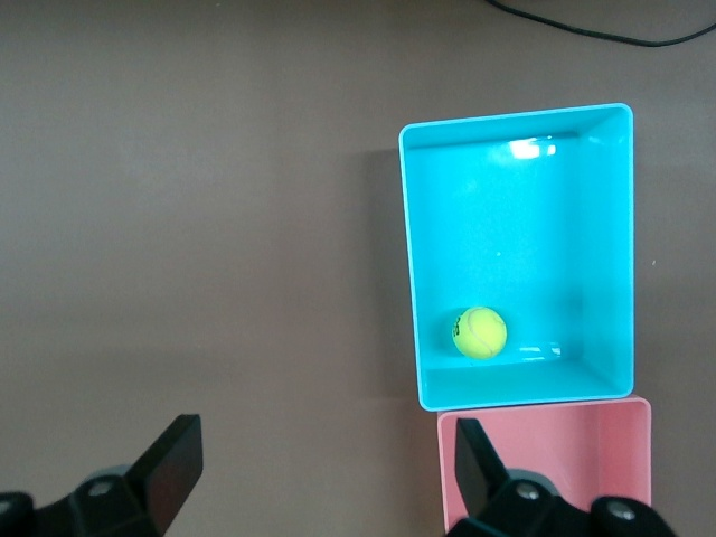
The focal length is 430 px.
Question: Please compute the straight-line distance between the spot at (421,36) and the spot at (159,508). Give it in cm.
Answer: ~55.2 cm

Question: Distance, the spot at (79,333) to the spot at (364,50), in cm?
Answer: ~54.1 cm

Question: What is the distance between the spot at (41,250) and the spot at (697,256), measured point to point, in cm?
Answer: ~86.7 cm

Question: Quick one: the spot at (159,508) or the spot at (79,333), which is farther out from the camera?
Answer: the spot at (79,333)

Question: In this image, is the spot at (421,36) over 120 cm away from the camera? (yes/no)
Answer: no

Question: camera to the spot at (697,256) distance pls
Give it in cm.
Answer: ~54.7 cm

